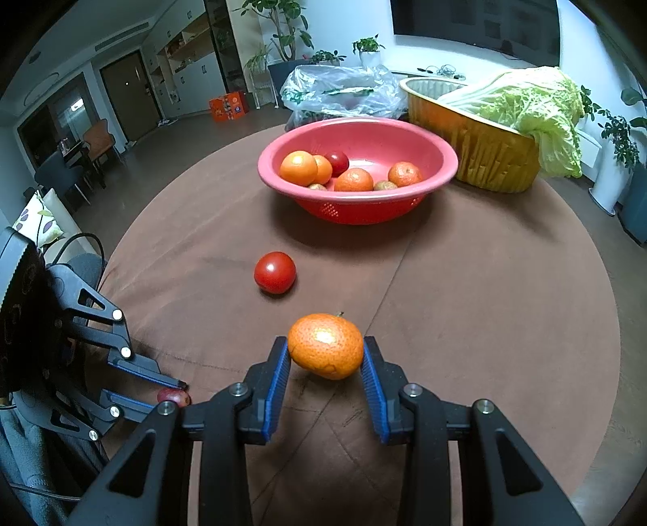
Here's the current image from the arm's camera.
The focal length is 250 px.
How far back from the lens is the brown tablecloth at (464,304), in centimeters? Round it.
approximately 17 cm
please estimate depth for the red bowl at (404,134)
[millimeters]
approximately 249 mm
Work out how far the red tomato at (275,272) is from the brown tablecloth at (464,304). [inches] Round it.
approximately 6 in
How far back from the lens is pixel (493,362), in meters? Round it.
approximately 0.14 m
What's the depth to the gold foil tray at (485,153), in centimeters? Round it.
approximately 21 cm
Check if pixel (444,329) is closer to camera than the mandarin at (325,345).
no
